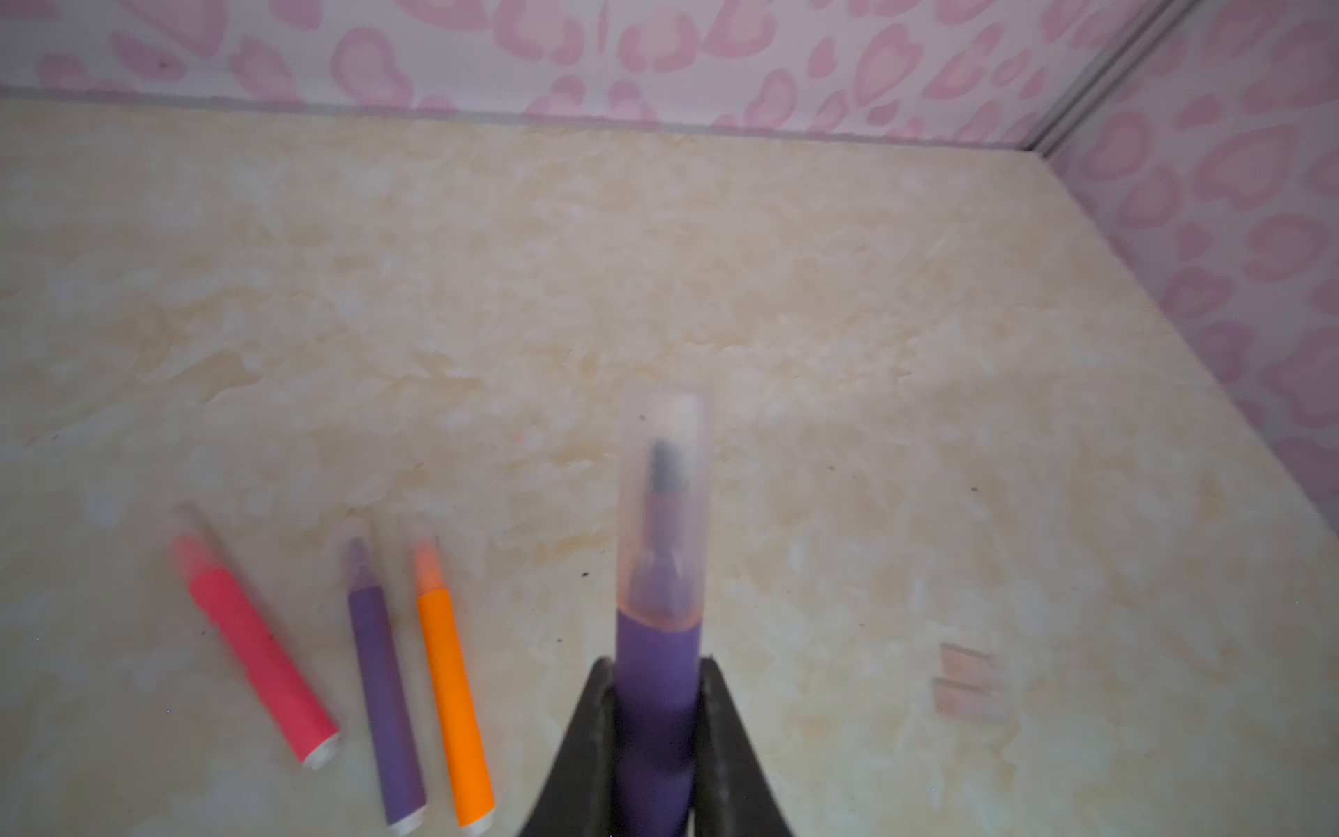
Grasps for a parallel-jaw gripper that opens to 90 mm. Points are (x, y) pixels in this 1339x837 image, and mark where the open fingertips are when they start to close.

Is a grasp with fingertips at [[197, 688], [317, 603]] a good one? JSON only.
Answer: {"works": true}

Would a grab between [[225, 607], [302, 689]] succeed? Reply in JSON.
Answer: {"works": false, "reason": "too_narrow"}

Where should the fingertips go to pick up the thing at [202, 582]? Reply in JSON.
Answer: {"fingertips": [[220, 677], [300, 614]]}

